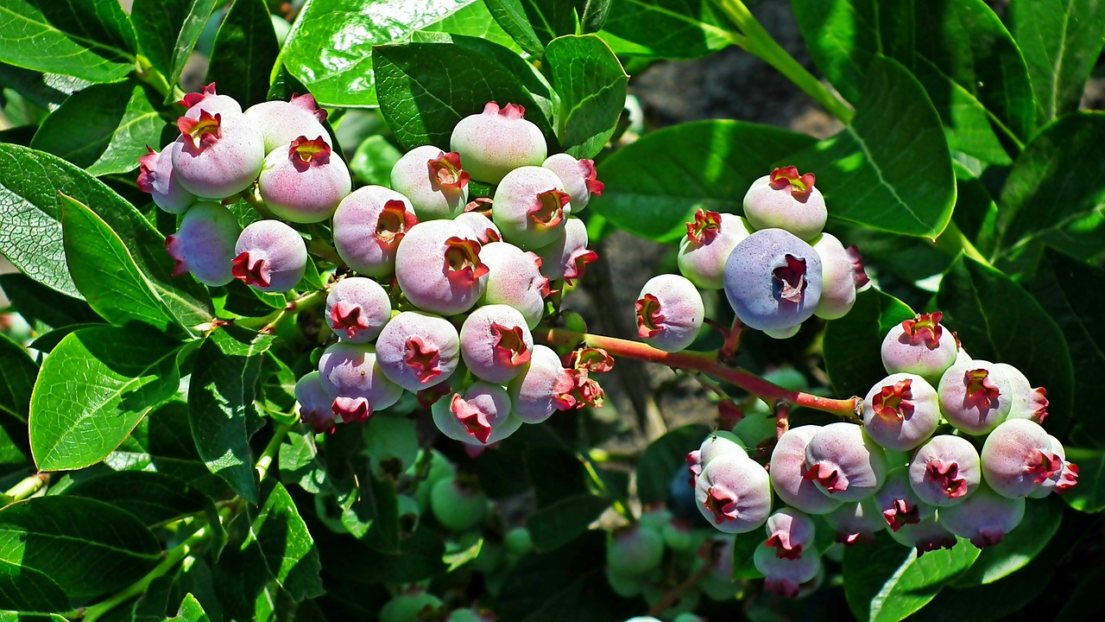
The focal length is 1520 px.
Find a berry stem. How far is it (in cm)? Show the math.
Pixel: (704, 366)
Opposite edges: (536, 331), (855, 410)
Span in pixels = √((855 - 536)² + (410 - 331)²) = 329 px
Actual span ≈ 4.3 cm
Depth = focal length × actual span / span in pixels = 1520 × 4.3 / 329 = 19.9 cm
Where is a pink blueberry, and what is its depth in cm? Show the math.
Pixel: (497, 142)
Opposite edges: (449, 145), (544, 140)
Span in pixels = √((544 - 449)² + (145 - 140)²) = 95 px
Actual span ≈ 1.2 cm
Depth = focal length × actual span / span in pixels = 1520 × 1.2 / 95 = 19.2 cm
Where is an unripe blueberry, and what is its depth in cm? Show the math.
Pixel: (773, 280)
Opposite edges: (766, 229), (779, 330)
Span in pixels = √((779 - 766)² + (330 - 229)²) = 102 px
Actual span ≈ 1.3 cm
Depth = focal length × actual span / span in pixels = 1520 × 1.3 / 102 = 19.4 cm
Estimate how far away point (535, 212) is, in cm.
18.6
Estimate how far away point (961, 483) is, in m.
0.187
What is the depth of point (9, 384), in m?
0.230
